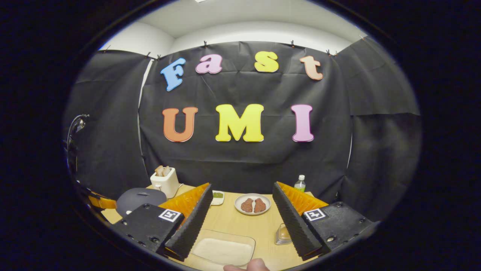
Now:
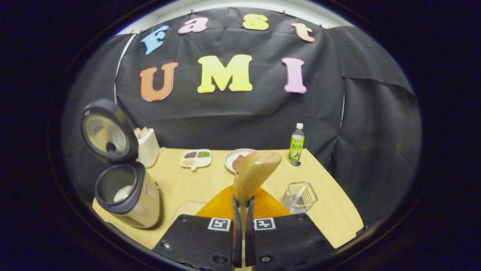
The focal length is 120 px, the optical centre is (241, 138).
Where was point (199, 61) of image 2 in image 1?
[216, 108]
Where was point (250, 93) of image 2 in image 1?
[261, 143]
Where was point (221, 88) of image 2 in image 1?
[236, 138]
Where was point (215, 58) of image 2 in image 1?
[231, 107]
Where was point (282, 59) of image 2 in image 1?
[292, 107]
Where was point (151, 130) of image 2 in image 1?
[173, 169]
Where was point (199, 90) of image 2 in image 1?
[217, 139]
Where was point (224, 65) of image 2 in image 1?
[239, 116]
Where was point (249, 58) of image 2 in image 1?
[261, 107]
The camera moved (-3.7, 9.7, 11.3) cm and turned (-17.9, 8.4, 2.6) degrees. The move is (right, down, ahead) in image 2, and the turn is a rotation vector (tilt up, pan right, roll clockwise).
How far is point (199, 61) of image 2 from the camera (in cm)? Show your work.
Same point in image 1: (216, 108)
Lens distortion: too large to triangulate
Depth by eye ~ 58.7 cm
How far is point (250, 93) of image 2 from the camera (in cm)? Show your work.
Same point in image 1: (261, 143)
Lens distortion: too large to triangulate
Depth by eye ~ 69.6 cm
